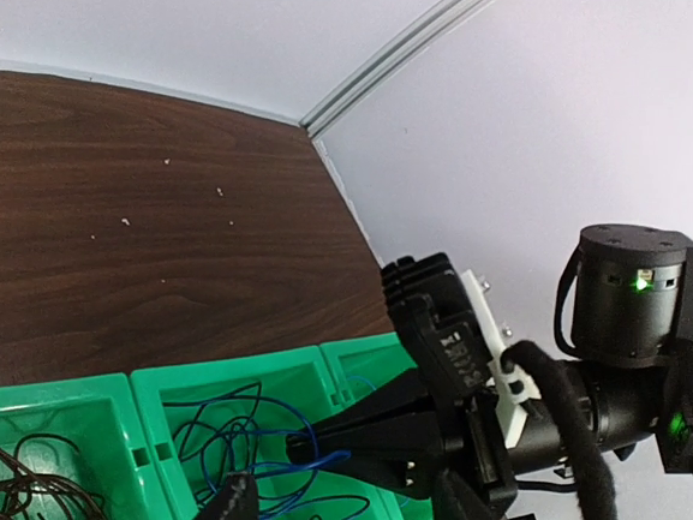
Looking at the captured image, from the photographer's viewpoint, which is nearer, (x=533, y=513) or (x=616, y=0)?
(x=616, y=0)

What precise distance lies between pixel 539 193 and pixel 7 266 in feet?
1.78

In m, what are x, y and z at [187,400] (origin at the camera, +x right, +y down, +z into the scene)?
(-0.074, 0.065, 0.170)

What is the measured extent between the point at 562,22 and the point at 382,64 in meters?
0.27

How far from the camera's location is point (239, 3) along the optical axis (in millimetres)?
349

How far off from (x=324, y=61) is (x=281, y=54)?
72 mm

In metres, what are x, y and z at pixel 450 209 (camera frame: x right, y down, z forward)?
(0.143, -0.070, 0.540)

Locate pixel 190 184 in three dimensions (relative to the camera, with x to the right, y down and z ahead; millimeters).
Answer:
(-140, -69, 341)

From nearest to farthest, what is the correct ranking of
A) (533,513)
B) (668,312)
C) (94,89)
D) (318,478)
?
(668,312), (318,478), (94,89), (533,513)

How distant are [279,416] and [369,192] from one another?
41.9cm

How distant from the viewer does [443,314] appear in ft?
0.40

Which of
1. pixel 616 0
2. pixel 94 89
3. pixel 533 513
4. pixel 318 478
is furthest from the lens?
pixel 533 513

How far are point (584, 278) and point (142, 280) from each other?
0.27m

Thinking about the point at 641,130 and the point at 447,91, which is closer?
the point at 641,130

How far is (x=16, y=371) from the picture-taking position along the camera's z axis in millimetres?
160

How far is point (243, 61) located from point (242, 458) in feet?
1.37

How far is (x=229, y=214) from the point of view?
1.187 feet

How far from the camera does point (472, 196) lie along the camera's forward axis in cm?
52.1

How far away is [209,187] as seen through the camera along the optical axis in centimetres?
35.8

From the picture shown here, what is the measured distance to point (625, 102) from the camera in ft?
1.32

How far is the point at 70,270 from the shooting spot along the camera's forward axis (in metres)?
0.21

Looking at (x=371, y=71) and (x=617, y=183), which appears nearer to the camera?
(x=617, y=183)

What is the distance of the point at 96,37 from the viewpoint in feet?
0.95
